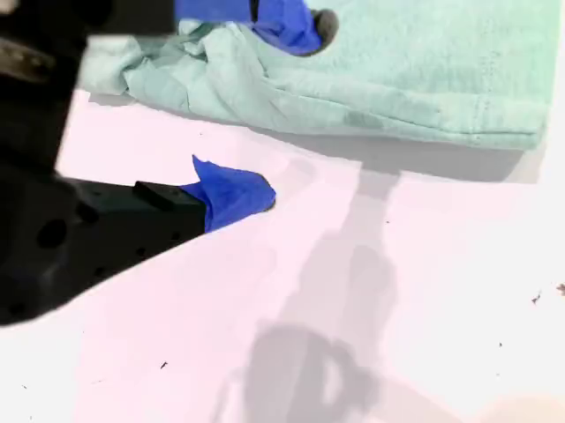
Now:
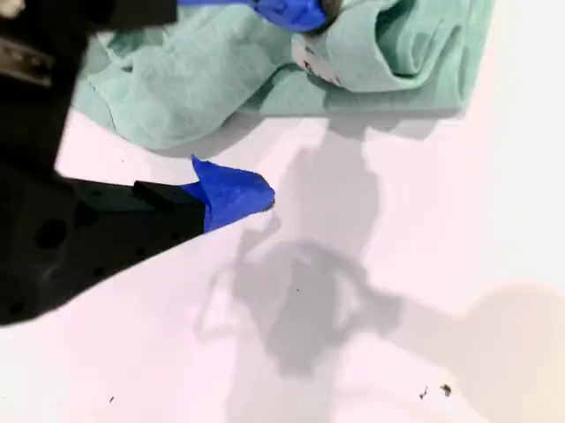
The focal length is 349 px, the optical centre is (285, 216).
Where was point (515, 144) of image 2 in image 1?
out of view
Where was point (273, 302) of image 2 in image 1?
[350, 277]
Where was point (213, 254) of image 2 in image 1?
[283, 237]
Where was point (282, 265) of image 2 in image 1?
[362, 240]
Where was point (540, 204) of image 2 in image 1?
out of view
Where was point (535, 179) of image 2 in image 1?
out of view
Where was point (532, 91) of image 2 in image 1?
out of view
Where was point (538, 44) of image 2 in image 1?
out of view
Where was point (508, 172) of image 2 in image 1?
out of view
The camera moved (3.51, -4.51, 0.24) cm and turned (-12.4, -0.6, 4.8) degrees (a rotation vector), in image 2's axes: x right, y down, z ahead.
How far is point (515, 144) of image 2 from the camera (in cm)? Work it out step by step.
Match in image 1: out of view, so can't triangulate
Estimated depth ≈ 10.3 cm
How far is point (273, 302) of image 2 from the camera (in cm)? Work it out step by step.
Match in image 1: (350, 277)
Lens distortion: small
Corrected for the turn = (350, 277) rotated by (12.4, 0.6, -4.8) degrees = (355, 195)
Disparity in y = 195 - 302 = -107 px
Pixels from centre = 195 - 216 = -21 px
Depth = (focal length * move down - pixels from centre * move ahead) / disparity = (349 * (-4.51) - (-21) * 0.24) / (-107) = (-1573.99 - (-5.04)) / (-107) = -1568.95 / (-107) = 14.7 cm
